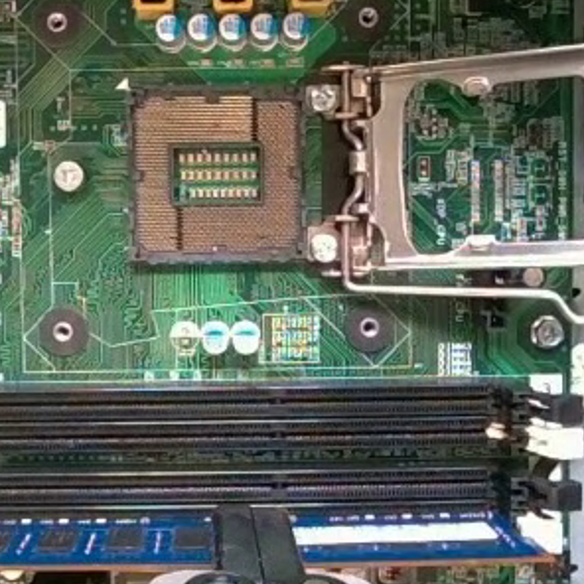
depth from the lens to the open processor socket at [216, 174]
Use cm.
approx. 18.9 cm
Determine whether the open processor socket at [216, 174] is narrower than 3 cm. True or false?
false
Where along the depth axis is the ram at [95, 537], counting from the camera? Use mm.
approx. 181 mm
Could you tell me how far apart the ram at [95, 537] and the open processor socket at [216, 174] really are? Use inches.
approx. 3.6 in
